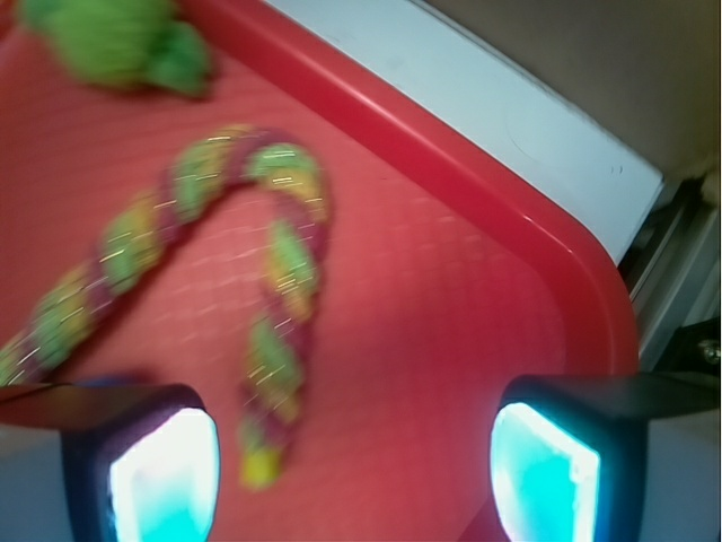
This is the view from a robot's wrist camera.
### From where this photo was taken, how far away is the point at (570, 238)?
Estimated at 5 inches.

### What's the 3D distance the point at (652, 332) to the point at (570, 238)?
I'd say 2 inches.

### Say the depth of the point at (307, 143).
Roughly 5 inches from the viewpoint.

